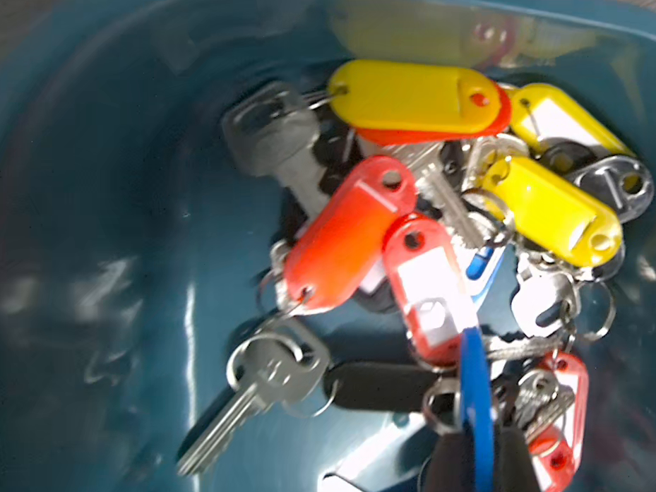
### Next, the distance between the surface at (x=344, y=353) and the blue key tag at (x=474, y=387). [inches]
3.0 inches

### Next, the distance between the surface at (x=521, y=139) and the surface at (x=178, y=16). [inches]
3.8 inches

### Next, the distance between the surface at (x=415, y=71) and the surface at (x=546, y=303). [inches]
3.5 inches

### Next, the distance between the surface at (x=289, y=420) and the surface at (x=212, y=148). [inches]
3.3 inches

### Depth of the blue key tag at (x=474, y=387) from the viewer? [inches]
3.5 inches

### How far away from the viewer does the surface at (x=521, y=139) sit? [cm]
13.4 centimetres

